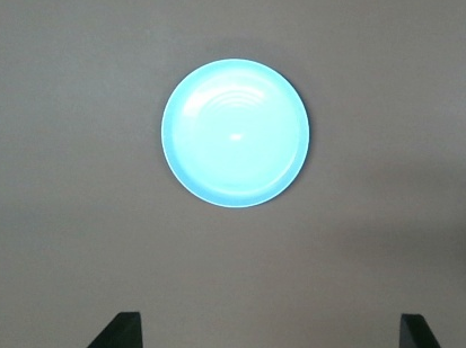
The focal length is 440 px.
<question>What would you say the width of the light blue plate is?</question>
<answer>It measures about 18.4 cm.</answer>
